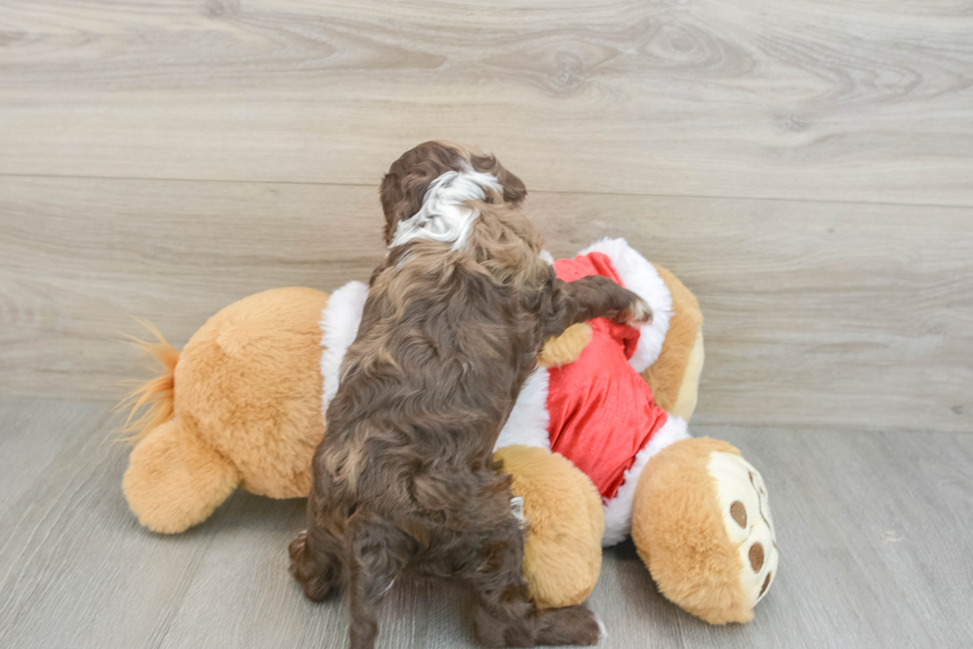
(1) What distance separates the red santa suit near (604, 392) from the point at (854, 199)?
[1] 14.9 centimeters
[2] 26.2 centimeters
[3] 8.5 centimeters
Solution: [2]
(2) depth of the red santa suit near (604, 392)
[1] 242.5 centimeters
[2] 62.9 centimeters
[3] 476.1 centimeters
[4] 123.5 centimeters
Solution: [2]
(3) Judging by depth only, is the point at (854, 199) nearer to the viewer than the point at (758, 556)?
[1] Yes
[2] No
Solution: [2]
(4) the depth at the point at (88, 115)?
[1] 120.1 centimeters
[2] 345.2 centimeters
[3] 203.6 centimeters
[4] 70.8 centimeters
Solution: [4]
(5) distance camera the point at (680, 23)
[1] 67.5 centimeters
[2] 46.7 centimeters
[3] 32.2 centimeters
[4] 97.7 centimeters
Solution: [1]
